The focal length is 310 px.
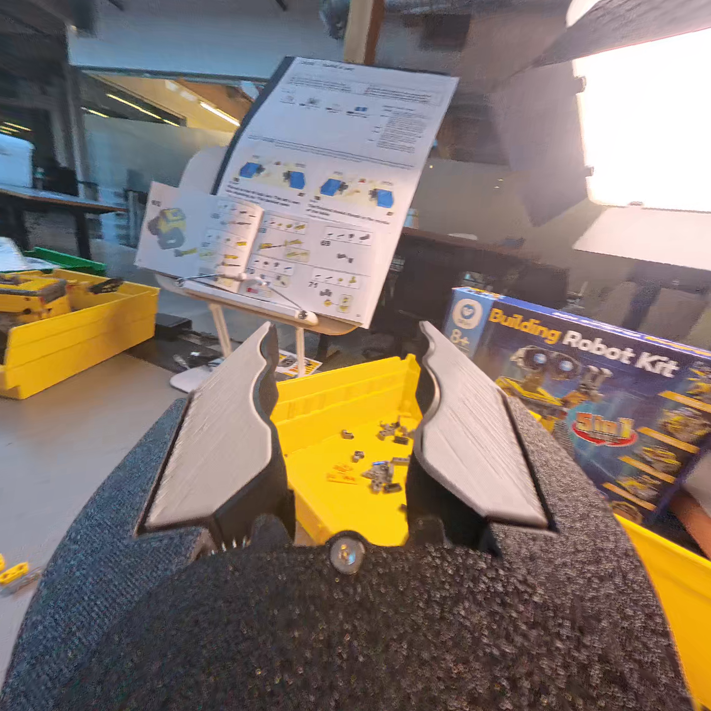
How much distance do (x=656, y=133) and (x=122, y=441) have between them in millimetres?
660

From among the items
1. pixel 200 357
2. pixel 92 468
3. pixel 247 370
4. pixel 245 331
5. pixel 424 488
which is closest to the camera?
pixel 424 488

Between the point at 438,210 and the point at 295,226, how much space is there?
2969 mm

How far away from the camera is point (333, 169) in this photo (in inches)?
17.31

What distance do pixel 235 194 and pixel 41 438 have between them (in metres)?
0.39

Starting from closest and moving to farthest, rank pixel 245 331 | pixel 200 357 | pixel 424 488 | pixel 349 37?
pixel 424 488, pixel 200 357, pixel 245 331, pixel 349 37

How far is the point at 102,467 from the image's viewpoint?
32.6 cm

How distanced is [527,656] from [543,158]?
46.6 centimetres

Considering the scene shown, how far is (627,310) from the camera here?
38.4cm

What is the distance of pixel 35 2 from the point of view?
3743 mm

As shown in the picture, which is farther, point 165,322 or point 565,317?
point 165,322

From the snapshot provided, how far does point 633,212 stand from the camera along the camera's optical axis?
0.41 m

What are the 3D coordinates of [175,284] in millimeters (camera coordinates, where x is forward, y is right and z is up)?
(438, -257, 101)

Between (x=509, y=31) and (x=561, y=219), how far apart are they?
366.5cm

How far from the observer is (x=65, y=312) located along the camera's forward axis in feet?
1.64

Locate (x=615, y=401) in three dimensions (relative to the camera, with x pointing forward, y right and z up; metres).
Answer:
(0.367, 0.302, -0.053)

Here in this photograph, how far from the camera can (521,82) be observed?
0.29 metres

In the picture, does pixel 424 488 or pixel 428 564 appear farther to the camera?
pixel 424 488

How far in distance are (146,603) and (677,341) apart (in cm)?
52.9

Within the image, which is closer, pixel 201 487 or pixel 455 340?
pixel 201 487

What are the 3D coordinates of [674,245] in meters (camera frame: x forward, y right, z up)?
(0.367, 0.370, 0.127)

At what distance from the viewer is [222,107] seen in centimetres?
460.2

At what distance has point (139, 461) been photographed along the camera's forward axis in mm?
71
